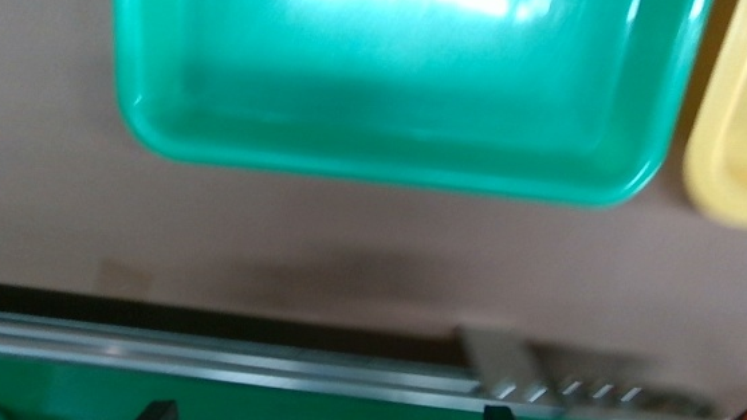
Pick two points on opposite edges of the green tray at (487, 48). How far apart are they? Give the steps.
Physical span ≈ 25.3 cm
Edges: (116, 54), (694, 54)
Apparent span = 694 − 116 = 578 px
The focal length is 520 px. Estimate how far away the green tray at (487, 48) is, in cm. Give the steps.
Depth = focal length × physical span / apparent span = 520 × 25.3 / 578 = 22.8 cm
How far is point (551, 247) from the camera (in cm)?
28.0
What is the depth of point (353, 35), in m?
0.245
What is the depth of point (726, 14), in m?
0.219
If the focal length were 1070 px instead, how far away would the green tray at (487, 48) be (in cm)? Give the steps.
Depth = focal length × physical span / apparent span = 1070 × 25.3 / 578 = 46.8 cm
